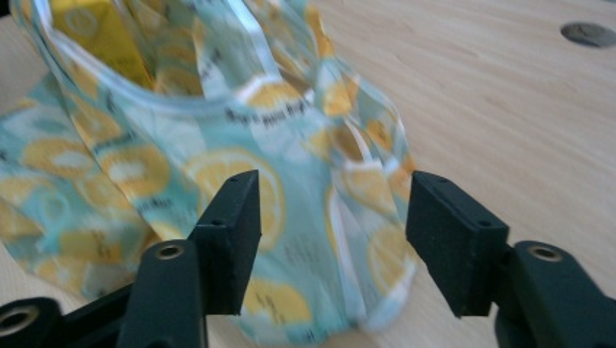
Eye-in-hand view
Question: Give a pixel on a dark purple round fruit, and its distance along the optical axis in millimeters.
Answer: can't see any dark purple round fruit

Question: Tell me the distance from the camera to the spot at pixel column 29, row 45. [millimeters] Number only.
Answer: 355

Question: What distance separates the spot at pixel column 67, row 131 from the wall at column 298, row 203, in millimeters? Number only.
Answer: no wall in this image

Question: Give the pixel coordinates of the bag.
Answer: column 218, row 167

